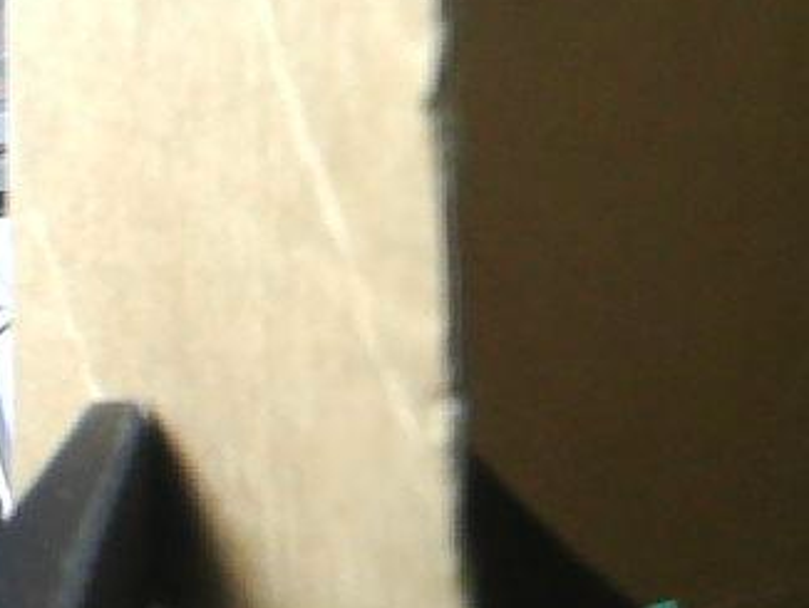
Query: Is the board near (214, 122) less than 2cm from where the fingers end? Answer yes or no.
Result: no
